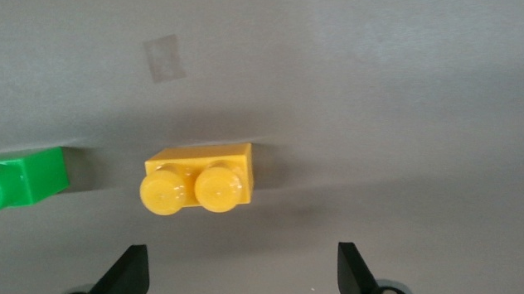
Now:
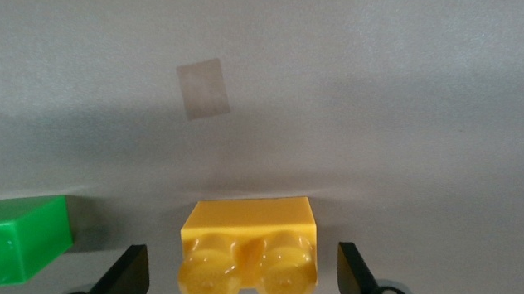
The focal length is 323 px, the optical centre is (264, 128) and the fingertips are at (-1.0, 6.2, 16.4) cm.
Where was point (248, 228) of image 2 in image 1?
[195, 160]
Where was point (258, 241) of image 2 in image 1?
[202, 169]
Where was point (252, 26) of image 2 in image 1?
[201, 8]
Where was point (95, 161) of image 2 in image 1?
[84, 119]
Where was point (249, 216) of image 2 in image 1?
[199, 154]
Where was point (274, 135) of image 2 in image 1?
[222, 94]
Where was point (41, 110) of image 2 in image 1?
[40, 80]
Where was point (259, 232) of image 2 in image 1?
[203, 162]
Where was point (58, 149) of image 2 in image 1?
[54, 110]
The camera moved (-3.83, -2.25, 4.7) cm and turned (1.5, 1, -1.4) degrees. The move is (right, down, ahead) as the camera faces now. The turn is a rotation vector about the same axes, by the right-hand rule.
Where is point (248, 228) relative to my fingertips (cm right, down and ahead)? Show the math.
Same point in image 1: (195, 160)
Lens distortion: small
With the camera's turn undone = (195, 160) rotated by (-1.5, -1, 1.4) degrees = (188, 167)
Disparity in y = 167 − 228 = -61 px
Pixels from centre = 167 − 128 = 39 px
Depth = (focal length × move down − pixels from centre × move ahead) / disparity = (323 × (-2.25) − 39 × 4.7) / (-61) = (-726.75 − 183.3) / (-61) = -910.05 / (-61) = 14.9 cm
Right of the camera = (x − centre x) × depth / focal length = (248 − 264) × 14.9 / 323 = -0.7 cm
Down from the camera = (y − centre y) × depth / focal length = (228 − 128) × 14.9 / 323 = 4.6 cm
From the fingertips = (right, down, depth) − fingertips = (-0.7, 4.6, 14.9) − (-1.0, 6.2, 16.4) = (0.3, -1.6, -1.5) cm
Is that point where the fingertips would close? maybe
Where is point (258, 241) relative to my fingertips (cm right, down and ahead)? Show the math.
Same point in image 1: (202, 169)
Lens distortion: small
With the camera's turn undone = (202, 169) rotated by (-1.5, -1, 1.4) degrees = (195, 176)
Disparity in y = 176 − 241 = -65 px
Pixels from centre = 176 − 128 = 48 px
Depth = (focal length × move down − pixels from centre × move ahead) / disparity = (323 × (-2.25) − 48 × 4.7) / (-65) = (-726.75 − 225.6) / (-65) = -952.35 / (-65) = 14.7 cm
Right of the camera = (x − centre x) × depth / focal length = (258 − 264) × 14.7 / 323 = -0.3 cm
Down from the camera = (y − centre y) × depth / focal length = (241 − 128) × 14.7 / 323 = 5.1 cm
From the fingertips = (right, down, depth) − fingertips = (-0.3, 5.1, 14.7) − (-1.0, 6.2, 16.4) = (0.7, -1.1, -1.7) cm
Is that point where the fingertips would close? maybe
